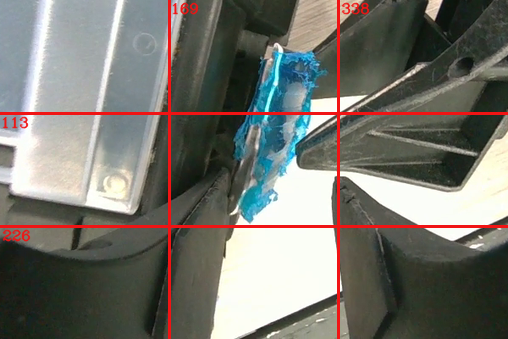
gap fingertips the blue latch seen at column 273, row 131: 2 centimetres
